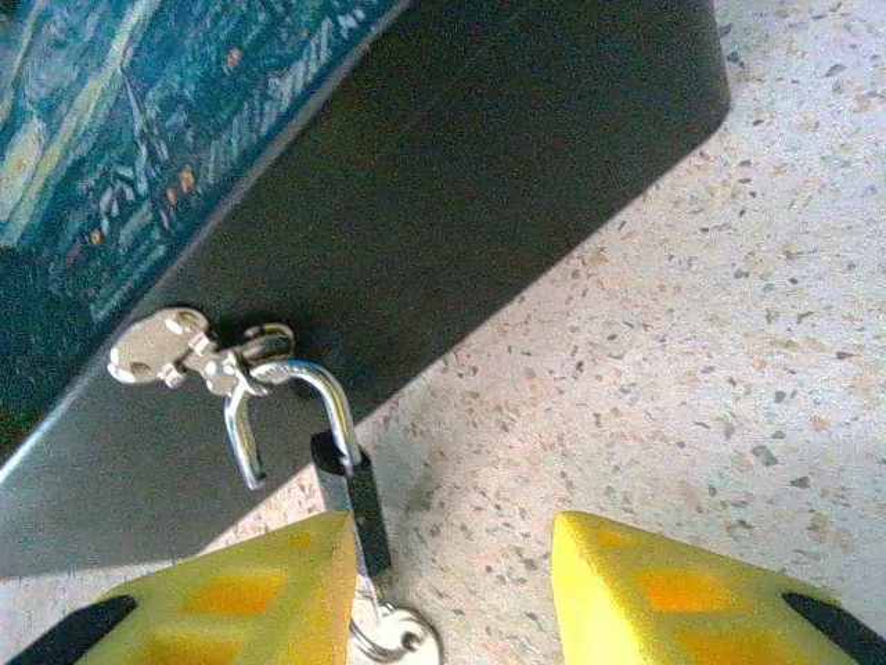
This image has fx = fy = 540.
What distance along the pointing axis separates the jaws from the key near (399, 640)? The forward distance from the fingertips along the approach axis to the key near (399, 640) is 2.7 cm.
how far left right up down to get on the key near (399, 640) In the plane perpendicular to the gripper's axis, the tool must move to align with the key near (399, 640) by 1.4 cm left and 6.7 cm down.
